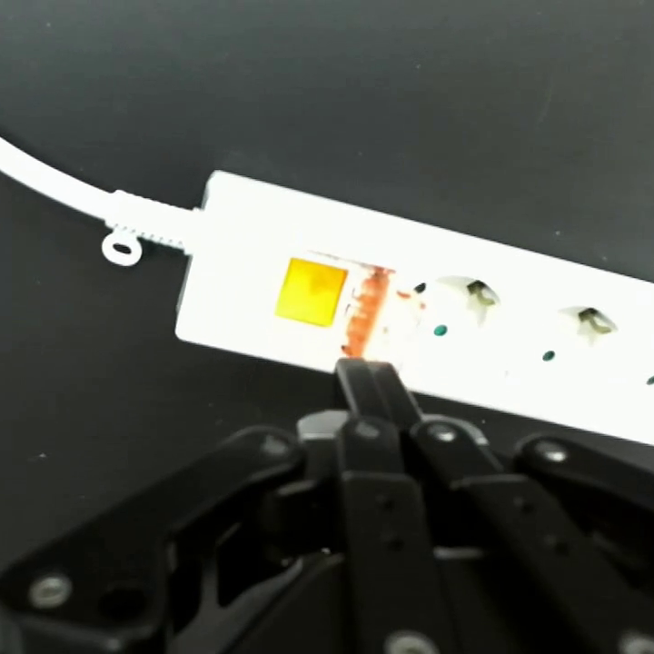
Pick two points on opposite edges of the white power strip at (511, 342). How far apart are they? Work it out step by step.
Real size ≈ 5.8 cm
Edges: (496, 409), (531, 253)
Size in pixels = √((531 − 496)² + (409 − 253)²) = 160 px
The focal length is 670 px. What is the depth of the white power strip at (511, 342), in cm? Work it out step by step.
Distance = focal length × real size / size in pixels = 670 × 5.8 / 160 = 24.3 cm
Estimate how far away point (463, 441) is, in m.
0.126
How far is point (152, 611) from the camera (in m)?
0.087
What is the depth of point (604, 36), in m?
0.223
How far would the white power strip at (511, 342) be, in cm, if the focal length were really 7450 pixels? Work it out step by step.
Distance = focal length × real size / size in pixels = 7450 × 5.8 / 160 = 270.1 cm
